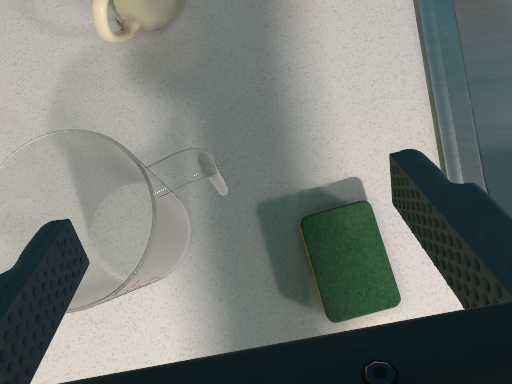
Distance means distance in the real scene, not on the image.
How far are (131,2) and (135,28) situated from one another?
0.119 feet

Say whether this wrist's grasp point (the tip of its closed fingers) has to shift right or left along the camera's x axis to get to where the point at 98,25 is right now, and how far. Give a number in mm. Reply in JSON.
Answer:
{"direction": "left", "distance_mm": 131}

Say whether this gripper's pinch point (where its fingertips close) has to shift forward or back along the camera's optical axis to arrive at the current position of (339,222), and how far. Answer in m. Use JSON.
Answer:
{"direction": "forward", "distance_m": 0.227}

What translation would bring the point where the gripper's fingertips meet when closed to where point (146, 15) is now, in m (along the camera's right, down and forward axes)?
(-0.099, -0.180, 0.274)

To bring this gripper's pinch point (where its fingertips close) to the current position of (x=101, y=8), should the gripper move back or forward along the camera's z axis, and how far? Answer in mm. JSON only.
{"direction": "forward", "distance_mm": 221}

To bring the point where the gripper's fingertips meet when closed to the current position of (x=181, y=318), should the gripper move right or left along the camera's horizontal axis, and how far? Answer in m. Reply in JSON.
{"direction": "left", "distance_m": 0.062}

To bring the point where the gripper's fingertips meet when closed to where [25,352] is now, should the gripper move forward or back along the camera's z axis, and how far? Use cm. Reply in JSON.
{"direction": "back", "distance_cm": 3.9}

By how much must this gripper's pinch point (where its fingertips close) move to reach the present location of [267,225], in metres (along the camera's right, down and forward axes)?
(0.019, 0.026, 0.264)

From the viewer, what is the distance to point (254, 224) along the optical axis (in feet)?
1.369

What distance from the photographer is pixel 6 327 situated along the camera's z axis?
4.24 inches

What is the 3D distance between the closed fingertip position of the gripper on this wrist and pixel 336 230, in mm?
241

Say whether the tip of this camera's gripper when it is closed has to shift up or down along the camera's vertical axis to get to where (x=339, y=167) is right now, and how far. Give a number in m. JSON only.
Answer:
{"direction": "up", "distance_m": 0.030}

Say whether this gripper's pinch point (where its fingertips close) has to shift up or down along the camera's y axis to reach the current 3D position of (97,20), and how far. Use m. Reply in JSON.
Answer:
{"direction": "up", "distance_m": 0.156}

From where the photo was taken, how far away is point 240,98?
438 millimetres

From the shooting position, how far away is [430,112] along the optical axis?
0.422m

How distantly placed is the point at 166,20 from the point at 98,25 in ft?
0.283

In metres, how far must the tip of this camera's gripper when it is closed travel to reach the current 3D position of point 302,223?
0.236

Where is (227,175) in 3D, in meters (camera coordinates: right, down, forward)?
(-0.028, -0.016, 0.427)

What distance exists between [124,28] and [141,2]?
0.125ft

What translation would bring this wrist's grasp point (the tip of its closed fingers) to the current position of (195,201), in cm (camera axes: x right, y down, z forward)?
(-5.1, 0.3, 27.3)
